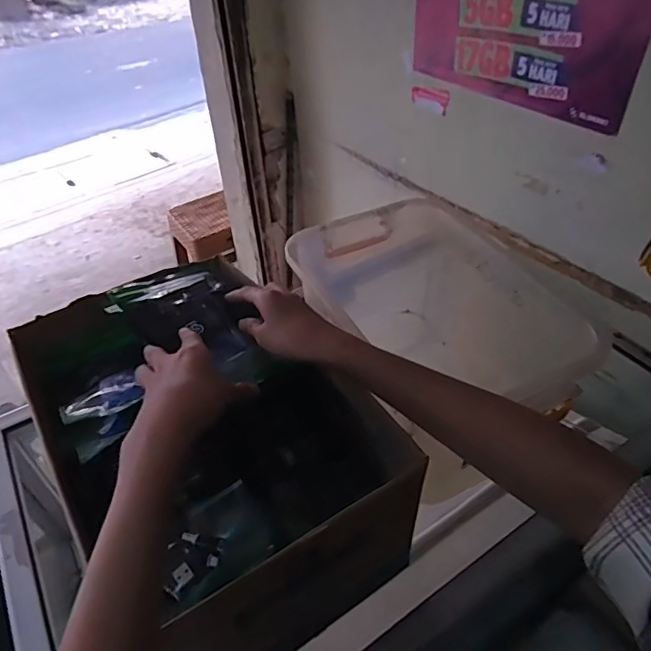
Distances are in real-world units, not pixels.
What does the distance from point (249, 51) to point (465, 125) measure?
0.582 m

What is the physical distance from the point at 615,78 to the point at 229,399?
64.9cm

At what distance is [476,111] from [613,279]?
0.356 m

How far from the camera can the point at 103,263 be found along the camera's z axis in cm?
239.8

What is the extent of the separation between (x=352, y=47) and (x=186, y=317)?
0.793m

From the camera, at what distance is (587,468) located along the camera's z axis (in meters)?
0.324

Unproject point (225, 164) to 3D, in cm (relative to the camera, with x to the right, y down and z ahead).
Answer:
(-28.5, -45.8, 146.1)

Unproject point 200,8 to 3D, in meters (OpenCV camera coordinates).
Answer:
(-0.281, -0.714, 1.155)

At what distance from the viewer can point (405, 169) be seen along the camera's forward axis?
3.490 ft

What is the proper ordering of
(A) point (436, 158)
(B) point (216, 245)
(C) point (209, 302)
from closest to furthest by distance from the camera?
(C) point (209, 302), (A) point (436, 158), (B) point (216, 245)

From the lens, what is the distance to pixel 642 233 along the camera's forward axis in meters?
0.736

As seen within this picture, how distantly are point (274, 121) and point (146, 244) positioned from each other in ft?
4.545

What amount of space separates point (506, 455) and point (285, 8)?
113.5cm

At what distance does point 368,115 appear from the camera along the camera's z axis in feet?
3.552

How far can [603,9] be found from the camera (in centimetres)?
63.4

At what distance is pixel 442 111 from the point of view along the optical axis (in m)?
0.914

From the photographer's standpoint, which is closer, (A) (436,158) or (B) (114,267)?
(A) (436,158)

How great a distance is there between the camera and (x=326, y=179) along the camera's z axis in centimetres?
133.0

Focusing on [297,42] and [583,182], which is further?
[297,42]

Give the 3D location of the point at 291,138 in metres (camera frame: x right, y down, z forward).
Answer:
(-0.091, -0.496, 1.360)

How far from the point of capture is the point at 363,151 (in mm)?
1152

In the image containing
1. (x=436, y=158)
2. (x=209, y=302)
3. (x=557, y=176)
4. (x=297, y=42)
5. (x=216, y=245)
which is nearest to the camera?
(x=209, y=302)

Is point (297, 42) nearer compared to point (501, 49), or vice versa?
point (501, 49)
